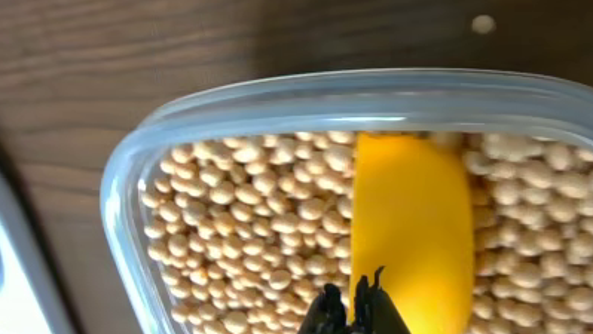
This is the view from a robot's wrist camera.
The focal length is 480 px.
Estimate, in the real 3D scene, the distance from the surface at (376, 250) to the surface at (317, 14). Reply in plain English.
=> The distance separating the surface at (376, 250) and the surface at (317, 14) is roughly 3.7 in.
From where this photo was taken, how far away is the surface at (326, 272)? Reply in plain English.
=> Seen from the camera, the surface at (326, 272) lies at a depth of 5.9 in.
What's the z-distance of the surface at (260, 140) from the camera? Reply in plain English.
=> The distance from the camera to the surface at (260, 140) is 5.3 in.
Camera-to-surface at (317, 14) range? Reply in plain English.
=> In camera coordinates, the surface at (317, 14) has a depth of 6.9 in.
Which is closer: the surface at (517, 267), the surface at (179, 236)? Reply in plain English.
=> From the camera's viewpoint, the closer of the surface at (517, 267) and the surface at (179, 236) is the surface at (517, 267).
